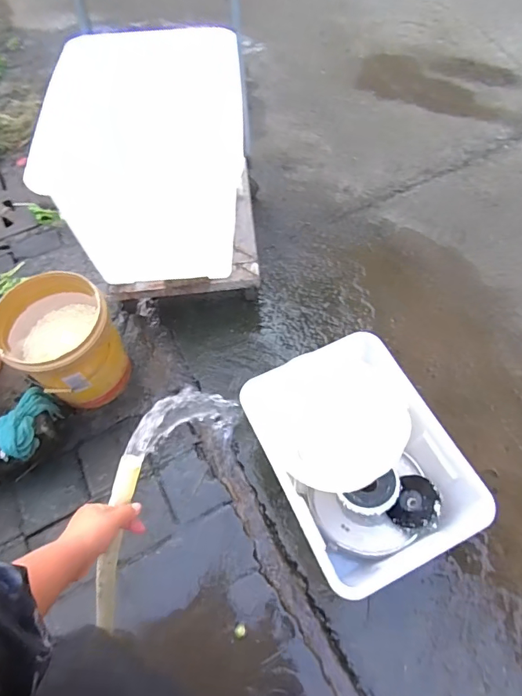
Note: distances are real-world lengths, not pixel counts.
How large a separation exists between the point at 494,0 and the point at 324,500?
220.0 centimetres

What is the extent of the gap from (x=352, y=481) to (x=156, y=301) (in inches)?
35.02

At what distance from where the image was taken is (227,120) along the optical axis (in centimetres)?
124.8

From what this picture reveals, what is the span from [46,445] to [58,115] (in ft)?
2.906

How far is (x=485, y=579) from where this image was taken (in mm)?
1062

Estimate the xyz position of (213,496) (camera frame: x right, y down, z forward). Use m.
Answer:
(-0.132, 0.409, 1.214)

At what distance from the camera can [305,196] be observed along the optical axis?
1683 millimetres

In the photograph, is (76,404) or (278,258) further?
(278,258)

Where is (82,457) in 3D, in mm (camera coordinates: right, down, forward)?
(-516, 318, 1278)

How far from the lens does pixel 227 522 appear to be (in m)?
1.191

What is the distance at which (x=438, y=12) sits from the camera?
1.989 m

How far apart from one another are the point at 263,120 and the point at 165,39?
2.177 feet

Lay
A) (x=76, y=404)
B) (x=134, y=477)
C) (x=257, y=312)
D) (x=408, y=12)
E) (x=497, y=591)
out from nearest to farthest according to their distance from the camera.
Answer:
(x=134, y=477), (x=497, y=591), (x=76, y=404), (x=257, y=312), (x=408, y=12)

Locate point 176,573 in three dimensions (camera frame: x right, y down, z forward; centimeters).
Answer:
(-21.9, 58.1, 114.0)

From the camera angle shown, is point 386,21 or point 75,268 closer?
point 75,268

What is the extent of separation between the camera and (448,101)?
5.962 ft

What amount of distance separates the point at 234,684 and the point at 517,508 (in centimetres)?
83.3

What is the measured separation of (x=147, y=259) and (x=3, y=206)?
0.854m

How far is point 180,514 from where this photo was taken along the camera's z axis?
1190 millimetres

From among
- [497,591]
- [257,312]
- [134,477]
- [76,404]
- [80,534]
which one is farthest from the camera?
[257,312]

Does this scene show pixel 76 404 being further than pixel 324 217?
No

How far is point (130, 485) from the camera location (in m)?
0.571

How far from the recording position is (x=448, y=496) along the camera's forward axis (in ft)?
3.358
